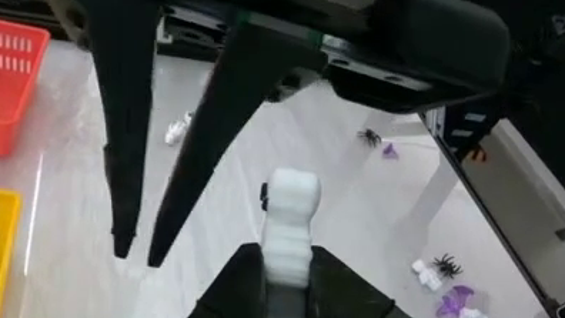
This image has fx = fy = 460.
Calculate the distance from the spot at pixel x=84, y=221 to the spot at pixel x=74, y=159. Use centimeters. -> Roughly 7.7 centimeters in a straight line.
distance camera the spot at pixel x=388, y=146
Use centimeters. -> 65.8 centimeters.
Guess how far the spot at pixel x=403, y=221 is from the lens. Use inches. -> Depth: 21.9 inches.
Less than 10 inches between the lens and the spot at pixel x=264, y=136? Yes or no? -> no
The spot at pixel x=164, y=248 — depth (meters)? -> 0.138 meters or so.
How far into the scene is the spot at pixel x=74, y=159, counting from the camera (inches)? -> Estimated at 17.4 inches.
